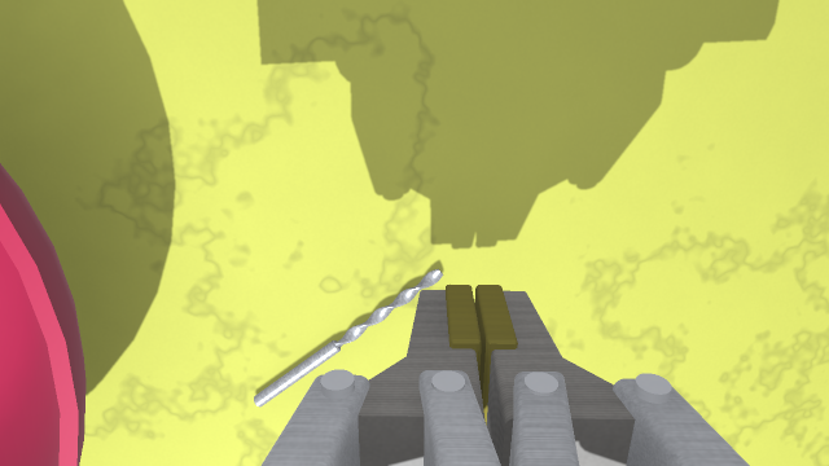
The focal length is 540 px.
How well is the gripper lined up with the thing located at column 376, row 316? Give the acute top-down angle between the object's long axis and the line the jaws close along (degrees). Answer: 36
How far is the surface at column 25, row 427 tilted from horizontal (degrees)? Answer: 45
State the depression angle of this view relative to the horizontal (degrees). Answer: 75
